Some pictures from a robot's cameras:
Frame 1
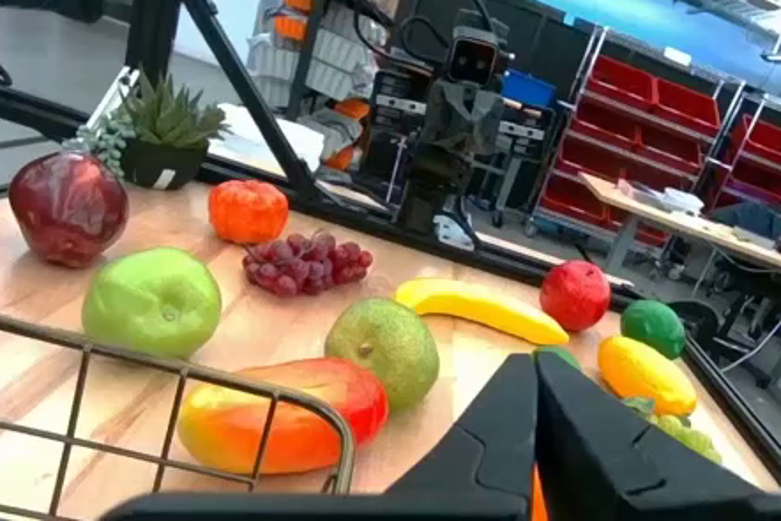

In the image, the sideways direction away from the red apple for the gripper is right.
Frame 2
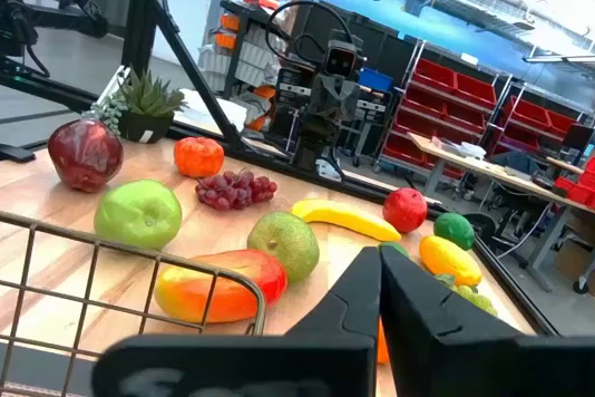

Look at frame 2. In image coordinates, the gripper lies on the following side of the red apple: right.
